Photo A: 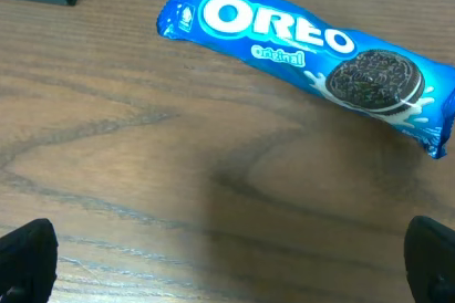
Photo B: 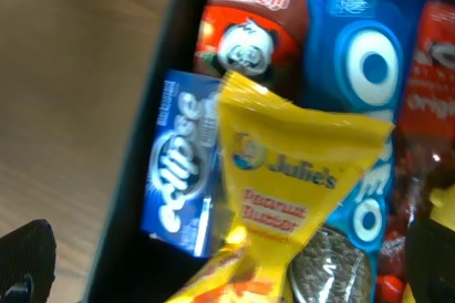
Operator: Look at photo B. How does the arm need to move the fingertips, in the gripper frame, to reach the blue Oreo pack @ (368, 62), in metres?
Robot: 0.057 meters to the right, 0.031 meters up, 0.068 meters forward.
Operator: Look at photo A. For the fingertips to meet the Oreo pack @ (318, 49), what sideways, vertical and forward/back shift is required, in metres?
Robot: 0.049 meters to the right, 0.023 meters up, 0.117 meters forward.
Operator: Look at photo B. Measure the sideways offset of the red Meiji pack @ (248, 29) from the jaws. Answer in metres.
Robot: 0.011 meters to the right.
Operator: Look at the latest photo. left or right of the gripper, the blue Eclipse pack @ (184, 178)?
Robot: Left.
